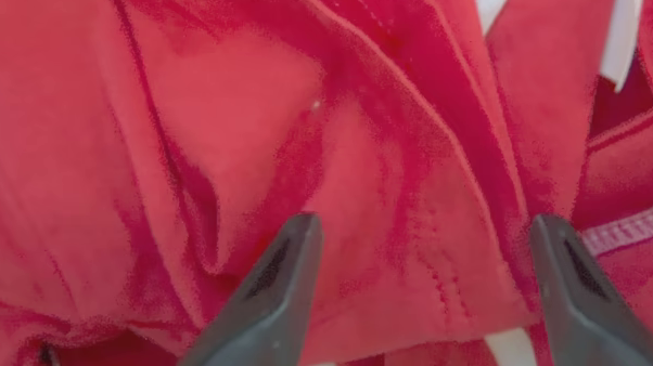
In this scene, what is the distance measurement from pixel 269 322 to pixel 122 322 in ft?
0.156

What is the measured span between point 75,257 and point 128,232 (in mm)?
10

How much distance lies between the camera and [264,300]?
8.4cm

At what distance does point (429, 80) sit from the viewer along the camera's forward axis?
9.9 centimetres

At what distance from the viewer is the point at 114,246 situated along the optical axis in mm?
110

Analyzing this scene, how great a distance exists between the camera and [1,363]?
0.351 ft

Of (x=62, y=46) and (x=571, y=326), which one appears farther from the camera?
(x=62, y=46)

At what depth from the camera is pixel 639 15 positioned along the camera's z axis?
9.0cm

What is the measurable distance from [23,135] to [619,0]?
115 mm

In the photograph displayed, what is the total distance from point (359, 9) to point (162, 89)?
4.1 cm

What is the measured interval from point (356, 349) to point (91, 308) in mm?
53

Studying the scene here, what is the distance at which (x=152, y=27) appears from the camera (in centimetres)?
11.0

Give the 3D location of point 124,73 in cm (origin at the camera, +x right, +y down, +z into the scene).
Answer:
(-3.9, -2.1, 11.0)

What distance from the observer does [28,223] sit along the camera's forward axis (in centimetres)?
10.8

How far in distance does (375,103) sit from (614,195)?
0.162 feet

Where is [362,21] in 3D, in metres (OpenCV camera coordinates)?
(0.007, -0.031, 0.103)

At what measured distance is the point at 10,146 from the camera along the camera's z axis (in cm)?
10.9

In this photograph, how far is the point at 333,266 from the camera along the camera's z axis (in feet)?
0.353

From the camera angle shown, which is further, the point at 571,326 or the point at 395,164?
the point at 395,164

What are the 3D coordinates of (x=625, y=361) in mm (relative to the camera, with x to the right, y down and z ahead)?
(40, 24, 65)
